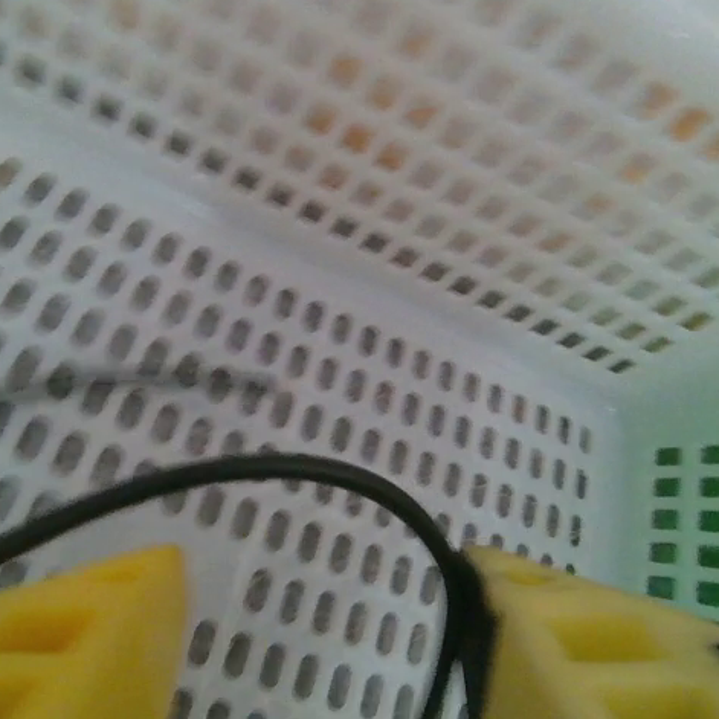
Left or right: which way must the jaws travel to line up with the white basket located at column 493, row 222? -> right
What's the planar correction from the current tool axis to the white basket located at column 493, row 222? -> right: 49 mm, up: 33 mm
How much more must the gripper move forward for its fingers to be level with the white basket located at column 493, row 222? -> approximately 99 mm
